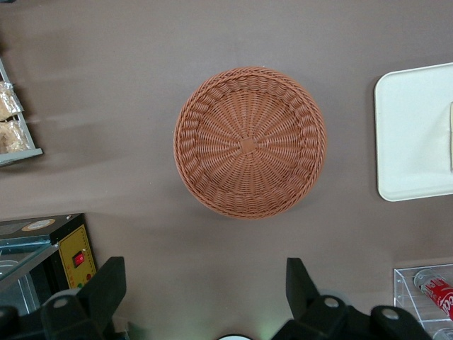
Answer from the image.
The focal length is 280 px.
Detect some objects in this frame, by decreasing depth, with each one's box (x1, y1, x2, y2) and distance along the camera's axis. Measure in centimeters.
- clear plastic container: [394, 264, 453, 336]; 63.3 cm
- red Coca-Cola bottle: [414, 269, 453, 320]; 57.1 cm
- round wicker basket: [174, 67, 326, 219]; 56.9 cm
- clear plastic container: [0, 260, 40, 316]; 56.1 cm
- white rectangular tray: [375, 63, 453, 201]; 54.6 cm
- gray rack: [0, 58, 42, 166]; 51.9 cm

